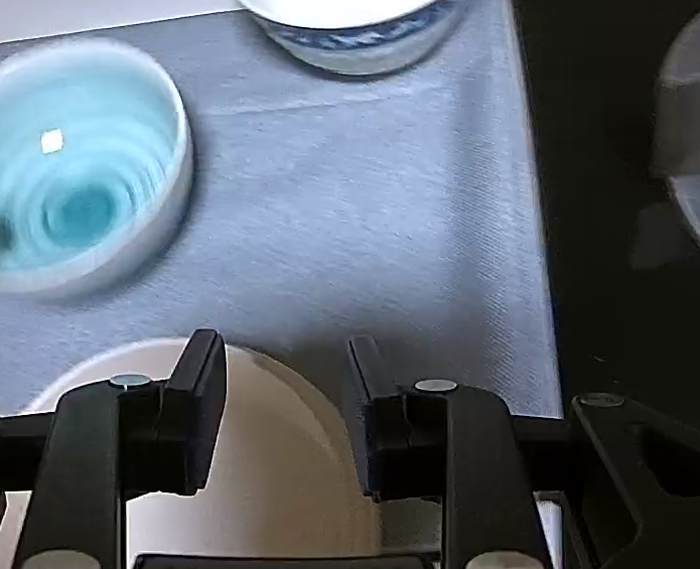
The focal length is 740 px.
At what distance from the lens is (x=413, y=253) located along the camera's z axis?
0.294 metres

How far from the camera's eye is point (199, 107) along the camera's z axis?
35.6 centimetres

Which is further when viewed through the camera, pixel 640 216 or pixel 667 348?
pixel 640 216

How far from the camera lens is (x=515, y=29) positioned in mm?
332

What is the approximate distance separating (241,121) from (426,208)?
0.103 meters

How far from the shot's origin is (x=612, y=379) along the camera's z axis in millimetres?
257

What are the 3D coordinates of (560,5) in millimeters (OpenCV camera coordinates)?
(107, -135, 350)

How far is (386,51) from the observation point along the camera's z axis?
1.028 feet

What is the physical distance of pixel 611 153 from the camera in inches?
11.85

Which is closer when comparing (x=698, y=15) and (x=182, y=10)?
(x=698, y=15)

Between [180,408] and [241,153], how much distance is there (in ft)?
0.822

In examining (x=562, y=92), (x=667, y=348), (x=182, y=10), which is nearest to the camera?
(x=667, y=348)

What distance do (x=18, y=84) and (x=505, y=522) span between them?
0.282 m

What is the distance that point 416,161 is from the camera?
0.314m

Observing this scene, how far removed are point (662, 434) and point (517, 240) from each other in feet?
0.674

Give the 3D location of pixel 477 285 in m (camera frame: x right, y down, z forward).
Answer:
(0.047, 0.001, 0.281)

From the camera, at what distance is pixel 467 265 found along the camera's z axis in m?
0.286

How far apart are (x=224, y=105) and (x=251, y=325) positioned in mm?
120

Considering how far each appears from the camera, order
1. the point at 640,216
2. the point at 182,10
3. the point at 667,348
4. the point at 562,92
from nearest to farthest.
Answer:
the point at 667,348
the point at 640,216
the point at 562,92
the point at 182,10

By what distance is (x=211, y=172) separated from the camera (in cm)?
33.6

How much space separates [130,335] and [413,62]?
175 mm

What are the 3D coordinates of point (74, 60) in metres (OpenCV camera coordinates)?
(-0.112, -0.089, 0.285)
